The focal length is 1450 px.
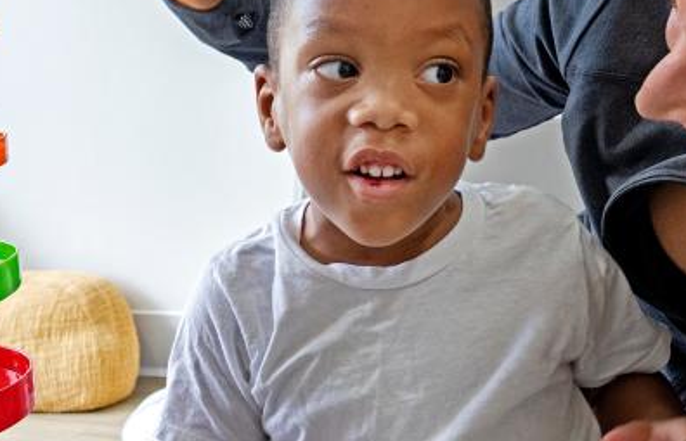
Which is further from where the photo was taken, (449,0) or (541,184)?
(541,184)

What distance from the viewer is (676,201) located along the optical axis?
42.8 inches

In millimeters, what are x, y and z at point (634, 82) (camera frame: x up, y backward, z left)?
(116, -1204, -245)

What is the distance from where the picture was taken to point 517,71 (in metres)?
1.41

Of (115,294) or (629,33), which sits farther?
(115,294)

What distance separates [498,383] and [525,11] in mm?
547

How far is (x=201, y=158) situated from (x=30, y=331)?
0.42 meters

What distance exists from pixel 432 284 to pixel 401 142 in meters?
0.11

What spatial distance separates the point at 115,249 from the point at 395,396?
1904 millimetres

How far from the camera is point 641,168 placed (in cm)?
118

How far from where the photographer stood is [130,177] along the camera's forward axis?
276 centimetres

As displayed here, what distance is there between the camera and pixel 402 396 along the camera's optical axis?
0.96 metres

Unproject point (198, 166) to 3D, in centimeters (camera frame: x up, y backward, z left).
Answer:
(10, -267, 26)

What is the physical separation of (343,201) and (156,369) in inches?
74.0

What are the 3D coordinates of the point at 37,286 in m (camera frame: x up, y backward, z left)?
(-0.12, -2.67, 0.54)

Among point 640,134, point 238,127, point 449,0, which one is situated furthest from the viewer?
point 238,127

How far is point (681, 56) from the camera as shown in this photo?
927 millimetres

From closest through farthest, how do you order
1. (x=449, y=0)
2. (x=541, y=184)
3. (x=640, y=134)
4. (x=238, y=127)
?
(x=449, y=0) < (x=640, y=134) < (x=541, y=184) < (x=238, y=127)

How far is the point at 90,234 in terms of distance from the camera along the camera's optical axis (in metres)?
2.83

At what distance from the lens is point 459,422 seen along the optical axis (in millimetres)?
948

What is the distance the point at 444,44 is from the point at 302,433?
0.27m

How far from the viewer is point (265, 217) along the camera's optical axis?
259 centimetres

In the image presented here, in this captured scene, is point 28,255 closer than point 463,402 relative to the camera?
No
